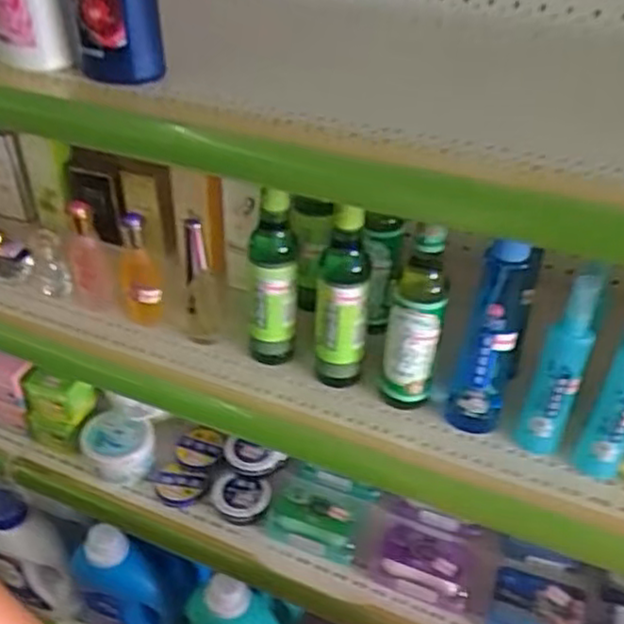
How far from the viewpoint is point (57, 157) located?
889 mm

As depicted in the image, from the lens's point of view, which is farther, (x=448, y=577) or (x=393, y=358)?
(x=448, y=577)

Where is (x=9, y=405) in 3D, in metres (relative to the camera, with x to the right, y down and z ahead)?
(-0.441, 0.137, 0.997)

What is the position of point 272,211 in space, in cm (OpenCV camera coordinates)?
(-3.6, -8.9, 63.8)

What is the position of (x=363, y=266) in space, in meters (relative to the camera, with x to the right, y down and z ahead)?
(0.046, -0.040, 0.643)

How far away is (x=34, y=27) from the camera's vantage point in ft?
1.929

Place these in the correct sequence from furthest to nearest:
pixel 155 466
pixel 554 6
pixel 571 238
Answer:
pixel 155 466 → pixel 554 6 → pixel 571 238

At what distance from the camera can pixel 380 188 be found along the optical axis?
46.2 centimetres

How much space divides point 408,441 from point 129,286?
34.6 cm

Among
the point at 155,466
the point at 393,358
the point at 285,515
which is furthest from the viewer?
the point at 155,466

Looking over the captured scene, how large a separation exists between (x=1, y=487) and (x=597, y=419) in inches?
37.59

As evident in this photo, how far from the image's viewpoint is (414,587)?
0.813 meters

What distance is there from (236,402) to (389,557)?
0.973ft

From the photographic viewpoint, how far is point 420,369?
654 mm

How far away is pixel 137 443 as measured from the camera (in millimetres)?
961

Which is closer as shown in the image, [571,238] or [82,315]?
[571,238]

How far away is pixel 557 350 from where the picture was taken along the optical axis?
23.14 inches

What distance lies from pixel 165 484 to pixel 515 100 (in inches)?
26.55

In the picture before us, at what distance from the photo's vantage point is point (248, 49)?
3.065ft

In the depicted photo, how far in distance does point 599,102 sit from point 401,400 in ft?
1.437

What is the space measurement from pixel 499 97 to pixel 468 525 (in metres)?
0.539

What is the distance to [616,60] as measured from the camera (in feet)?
2.524

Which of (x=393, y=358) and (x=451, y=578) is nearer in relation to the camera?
(x=393, y=358)
